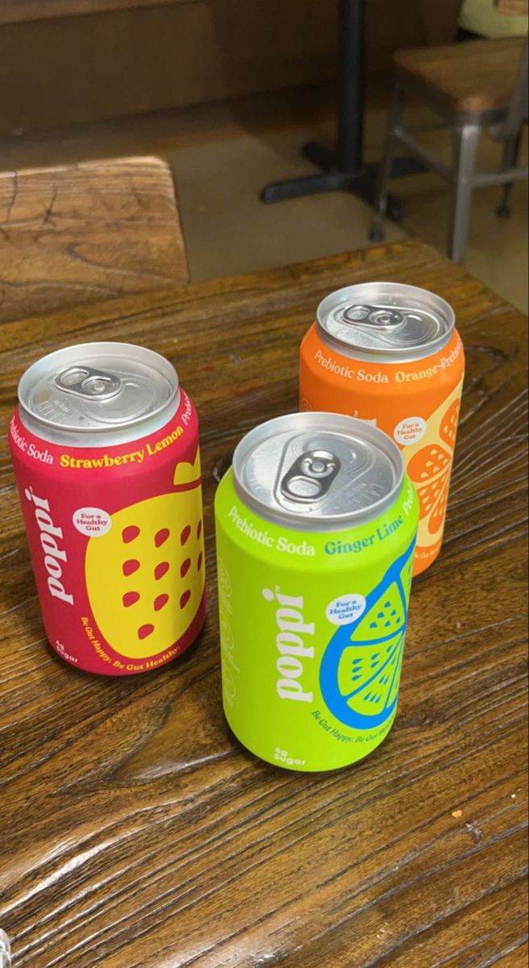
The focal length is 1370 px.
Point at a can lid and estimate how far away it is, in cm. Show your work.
Position in the image: (318, 470)
Opposite edges: (233, 469), (403, 473)
Size in pixels = √((403 - 233)² + (473 - 469)²) = 170 px
True size ≈ 5.8 cm
Depth = focal length · true size / size in pixels = 1370 · 5.8 / 170 = 46.7 cm
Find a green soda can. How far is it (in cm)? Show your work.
Position in the image: (314, 586)
Opposite edges: (307, 769), (319, 415)
Size in pixels = √((319 - 307)² + (769 - 415)²) = 354 px
True size ≈ 12.0 cm
Depth = focal length · true size / size in pixels = 1370 · 12.0 / 354 = 46.4 cm
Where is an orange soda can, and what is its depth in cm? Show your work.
Position in the image: (393, 381)
Opposite edges: (355, 285), (439, 550)
Size in pixels = √((439 - 355)² + (550 - 285)²) = 278 px
True size ≈ 10.7 cm
Depth = focal length · true size / size in pixels = 1370 · 10.7 / 278 = 52.7 cm
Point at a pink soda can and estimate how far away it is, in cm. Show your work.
Position in the image: (110, 505)
Opposite edges: (93, 343), (131, 673)
Size in pixels = √((131 - 93)² + (673 - 343)²) = 332 px
True size ≈ 12.1 cm
Depth = focal length · true size / size in pixels = 1370 · 12.1 / 332 = 49.9 cm
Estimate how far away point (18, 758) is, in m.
0.52
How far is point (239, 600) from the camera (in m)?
0.46
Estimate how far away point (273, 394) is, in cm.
71.8
